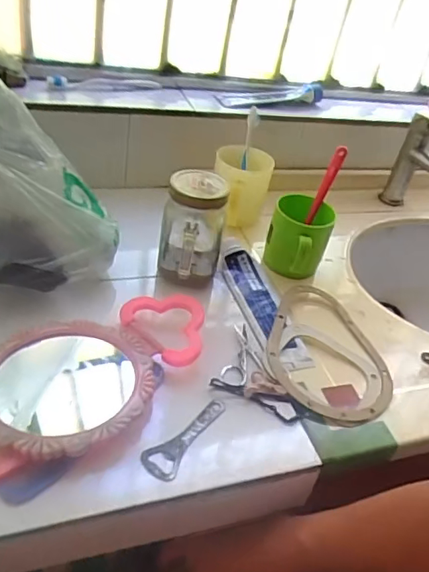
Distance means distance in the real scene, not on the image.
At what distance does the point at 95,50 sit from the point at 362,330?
597 mm

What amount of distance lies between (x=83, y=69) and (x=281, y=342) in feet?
1.730

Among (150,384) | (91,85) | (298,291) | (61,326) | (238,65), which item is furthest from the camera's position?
(238,65)

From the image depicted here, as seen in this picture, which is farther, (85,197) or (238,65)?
(238,65)

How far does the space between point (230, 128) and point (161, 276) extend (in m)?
0.312

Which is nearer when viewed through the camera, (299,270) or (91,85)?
(299,270)

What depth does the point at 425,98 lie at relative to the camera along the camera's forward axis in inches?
40.43

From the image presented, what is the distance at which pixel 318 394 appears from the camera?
21.95 inches

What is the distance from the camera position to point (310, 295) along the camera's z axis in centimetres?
68.5

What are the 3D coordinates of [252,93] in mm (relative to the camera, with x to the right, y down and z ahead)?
(66, -333, 881)

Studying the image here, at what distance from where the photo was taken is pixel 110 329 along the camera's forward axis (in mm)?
558

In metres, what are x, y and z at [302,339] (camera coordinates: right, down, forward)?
(0.105, 0.064, 0.612)

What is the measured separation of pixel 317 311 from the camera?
0.668m

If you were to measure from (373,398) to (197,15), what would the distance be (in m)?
0.988

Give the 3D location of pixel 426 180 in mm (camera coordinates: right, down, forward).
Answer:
(429, -214, 1033)

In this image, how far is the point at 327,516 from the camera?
451 mm

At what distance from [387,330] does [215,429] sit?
297mm

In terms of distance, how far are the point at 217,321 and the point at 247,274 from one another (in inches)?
23.25

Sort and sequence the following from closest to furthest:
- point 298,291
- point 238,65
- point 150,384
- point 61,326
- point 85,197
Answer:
1. point 150,384
2. point 61,326
3. point 85,197
4. point 298,291
5. point 238,65

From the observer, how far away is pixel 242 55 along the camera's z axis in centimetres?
130.8

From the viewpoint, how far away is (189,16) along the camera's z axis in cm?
118.4

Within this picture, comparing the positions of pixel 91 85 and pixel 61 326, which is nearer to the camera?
pixel 61 326

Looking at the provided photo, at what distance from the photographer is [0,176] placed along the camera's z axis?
0.486 metres
